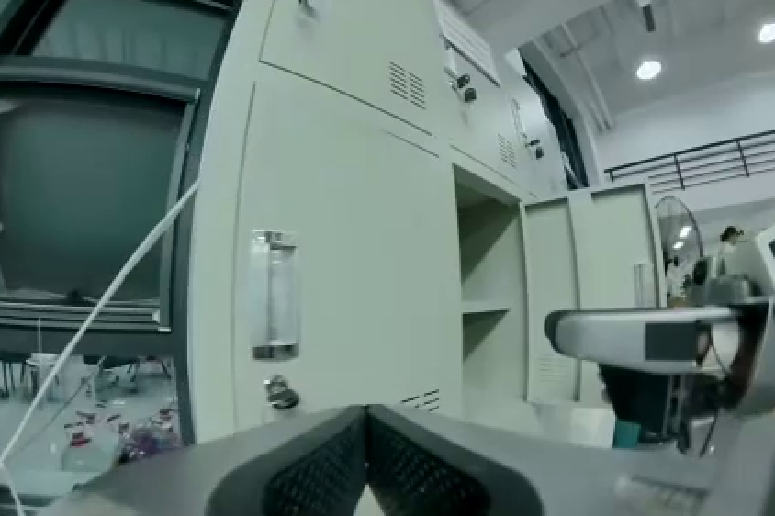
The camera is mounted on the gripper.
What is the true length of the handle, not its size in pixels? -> 3.9 inches
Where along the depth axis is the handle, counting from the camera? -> 9.0 inches
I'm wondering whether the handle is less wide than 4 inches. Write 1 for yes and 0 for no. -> 1
